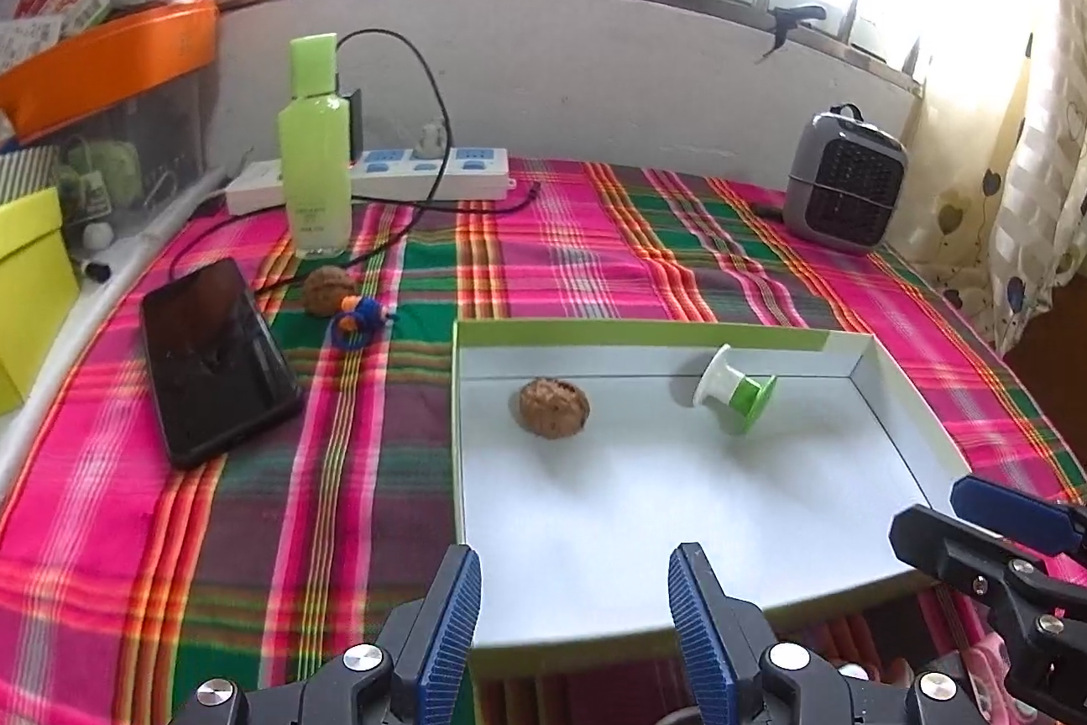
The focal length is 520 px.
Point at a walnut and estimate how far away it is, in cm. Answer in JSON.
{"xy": [552, 406], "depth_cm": 21.2}
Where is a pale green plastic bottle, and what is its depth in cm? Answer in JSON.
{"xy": [314, 122], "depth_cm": 24.9}
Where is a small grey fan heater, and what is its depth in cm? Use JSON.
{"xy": [846, 178], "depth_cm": 39.4}
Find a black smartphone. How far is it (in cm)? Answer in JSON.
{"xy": [221, 380], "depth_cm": 21.4}
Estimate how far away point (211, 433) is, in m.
0.193
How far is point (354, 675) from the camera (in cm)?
7.1
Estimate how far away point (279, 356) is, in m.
0.230
